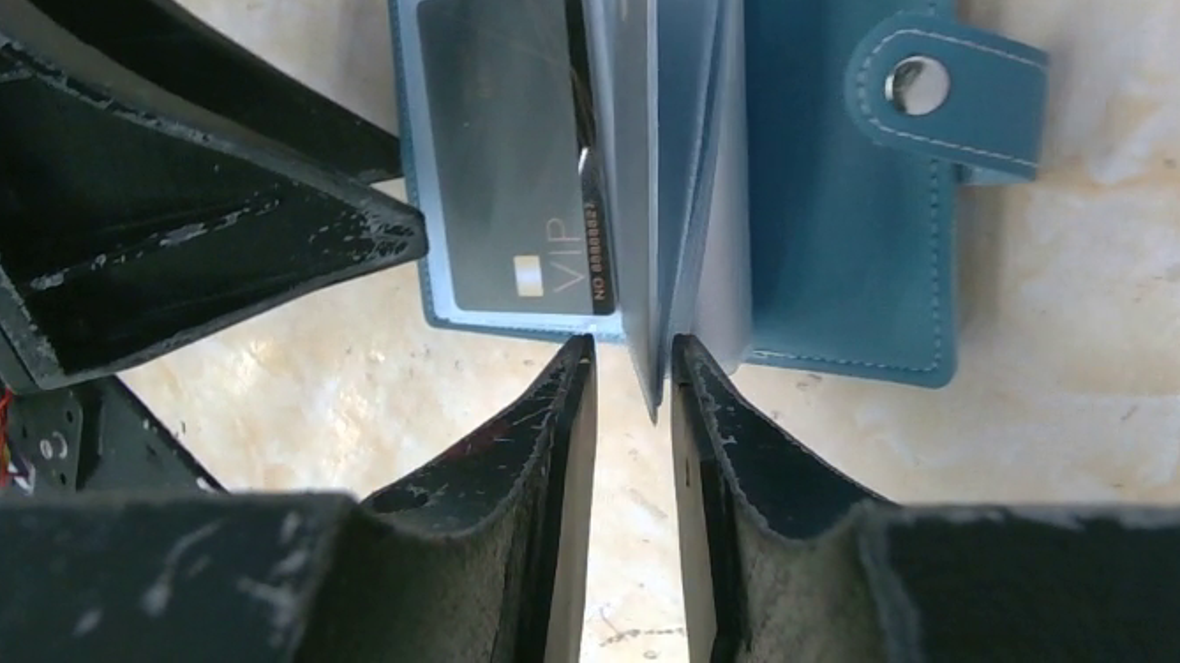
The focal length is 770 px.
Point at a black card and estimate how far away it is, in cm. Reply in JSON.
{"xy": [507, 53], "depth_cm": 19.0}
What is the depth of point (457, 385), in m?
0.243
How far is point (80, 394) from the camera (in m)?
0.361
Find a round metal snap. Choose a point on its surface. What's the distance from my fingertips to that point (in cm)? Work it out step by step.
Where the fingertips would meet: at (634, 350), depth ≈ 14.9 cm
Round metal snap: at (916, 85), depth ≈ 12.1 cm
Forward = object depth - fingertip depth = 12.1 - 14.9 = -2.8 cm
Right of the fingertips ≈ 4.6 cm
Down from the fingertips ≈ -4.6 cm
Distance = sqrt(forward^2 + right^2 + down^2) = sqrt((-2.8)^2 + 4.6^2 + (-4.6)^2) = 7.1 cm
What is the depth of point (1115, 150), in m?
0.143
